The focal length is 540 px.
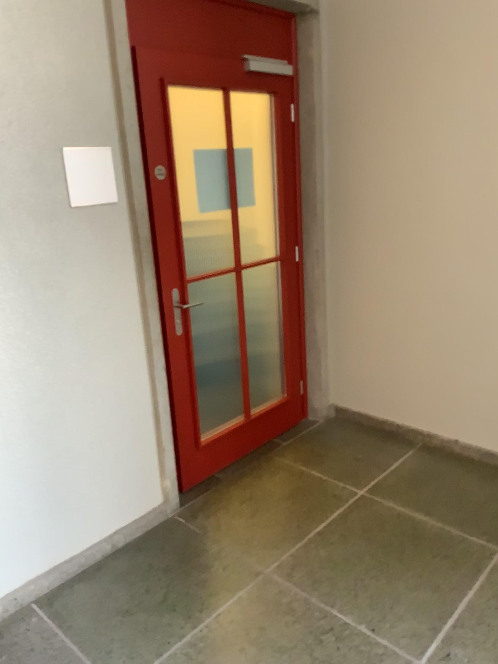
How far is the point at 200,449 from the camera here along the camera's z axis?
2.90 meters

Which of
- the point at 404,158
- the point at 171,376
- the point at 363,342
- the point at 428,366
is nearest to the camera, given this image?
the point at 171,376

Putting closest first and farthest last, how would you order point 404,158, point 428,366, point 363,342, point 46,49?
point 46,49, point 404,158, point 428,366, point 363,342

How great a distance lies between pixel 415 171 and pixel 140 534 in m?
2.28

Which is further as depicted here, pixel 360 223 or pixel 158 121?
pixel 360 223

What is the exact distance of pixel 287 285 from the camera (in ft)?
10.7

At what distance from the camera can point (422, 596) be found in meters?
2.05

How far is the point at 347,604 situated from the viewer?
203 centimetres

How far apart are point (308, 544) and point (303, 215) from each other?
1886 millimetres

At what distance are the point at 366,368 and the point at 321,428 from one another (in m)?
0.48

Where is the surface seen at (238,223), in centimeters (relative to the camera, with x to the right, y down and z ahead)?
(-6, -62, 333)

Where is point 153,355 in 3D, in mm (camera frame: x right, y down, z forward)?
(-434, 140, 2480)

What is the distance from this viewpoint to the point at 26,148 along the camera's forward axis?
6.33 feet

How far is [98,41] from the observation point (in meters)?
2.08

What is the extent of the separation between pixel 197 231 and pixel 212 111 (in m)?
0.60

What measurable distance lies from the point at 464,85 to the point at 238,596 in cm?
249

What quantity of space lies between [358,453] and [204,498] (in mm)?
929

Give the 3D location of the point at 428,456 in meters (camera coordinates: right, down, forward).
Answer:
(1.00, 0.74, 3.03)

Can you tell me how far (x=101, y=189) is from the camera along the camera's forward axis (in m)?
2.17

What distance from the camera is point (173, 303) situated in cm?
259

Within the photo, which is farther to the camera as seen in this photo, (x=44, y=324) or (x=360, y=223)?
(x=360, y=223)

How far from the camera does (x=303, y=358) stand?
3.45 m

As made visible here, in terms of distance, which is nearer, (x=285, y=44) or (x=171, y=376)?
(x=171, y=376)
